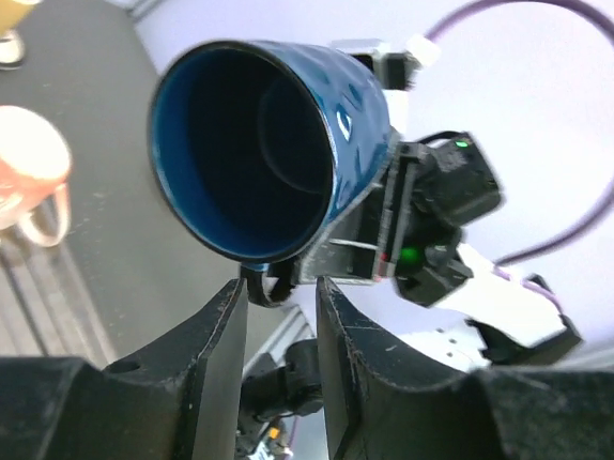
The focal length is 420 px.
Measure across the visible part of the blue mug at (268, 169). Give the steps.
True size ≈ 8.1 cm
Endpoints: (266, 264), (272, 42)
Size in the image = √((272 - 266)² + (264 - 42)²) = 222 px
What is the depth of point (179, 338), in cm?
9.1
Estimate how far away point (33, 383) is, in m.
0.03
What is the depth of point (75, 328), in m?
0.42
